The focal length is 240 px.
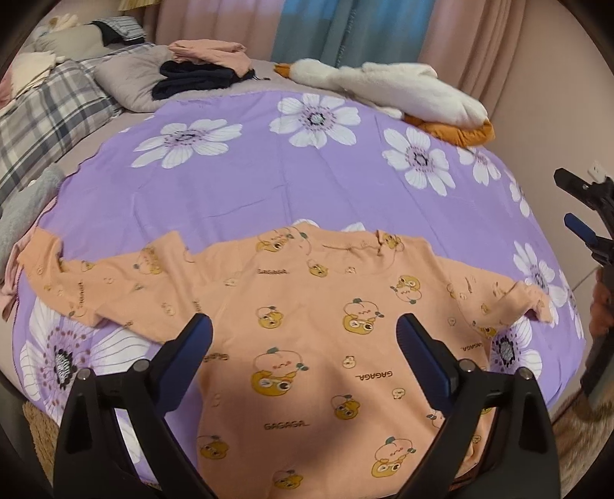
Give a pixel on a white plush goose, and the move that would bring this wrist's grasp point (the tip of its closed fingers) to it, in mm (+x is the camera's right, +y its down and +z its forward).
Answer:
[388, 88], offset (255, -549, 456)

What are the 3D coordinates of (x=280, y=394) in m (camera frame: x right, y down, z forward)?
(-0.023, 0.120, 0.171)

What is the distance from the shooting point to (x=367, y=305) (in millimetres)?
251

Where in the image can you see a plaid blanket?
[46, 115]

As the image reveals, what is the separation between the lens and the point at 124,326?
0.474 feet

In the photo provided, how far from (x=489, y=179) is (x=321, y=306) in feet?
2.554

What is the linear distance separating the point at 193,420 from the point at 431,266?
331 mm

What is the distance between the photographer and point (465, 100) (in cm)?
53.2

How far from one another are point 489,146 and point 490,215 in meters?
1.242

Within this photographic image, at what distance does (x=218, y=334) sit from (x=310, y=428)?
0.113 m

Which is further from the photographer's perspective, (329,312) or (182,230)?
(182,230)

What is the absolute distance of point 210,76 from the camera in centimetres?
50.6

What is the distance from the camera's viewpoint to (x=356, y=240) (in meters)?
0.313

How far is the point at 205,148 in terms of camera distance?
16.45 inches

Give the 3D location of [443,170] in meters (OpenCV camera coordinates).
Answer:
(0.384, -0.229, 0.561)

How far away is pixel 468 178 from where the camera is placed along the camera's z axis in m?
0.585

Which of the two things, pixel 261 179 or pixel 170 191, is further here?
pixel 261 179

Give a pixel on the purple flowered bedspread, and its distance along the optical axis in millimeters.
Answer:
(276, 180), 381 millimeters

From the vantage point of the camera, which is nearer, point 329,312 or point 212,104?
point 329,312

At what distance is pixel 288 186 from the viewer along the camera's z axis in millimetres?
377
